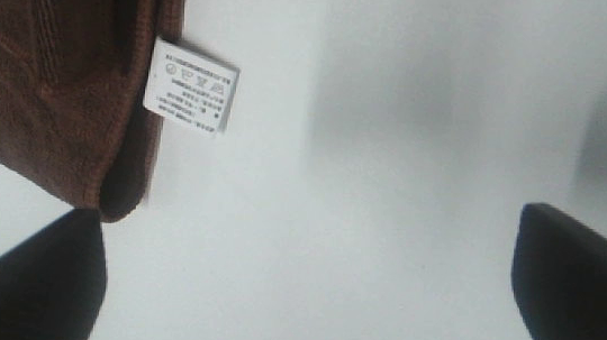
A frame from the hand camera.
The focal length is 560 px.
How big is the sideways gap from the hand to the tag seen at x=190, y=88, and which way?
4 cm to the left.
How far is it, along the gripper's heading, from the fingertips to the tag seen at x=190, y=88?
8 cm.
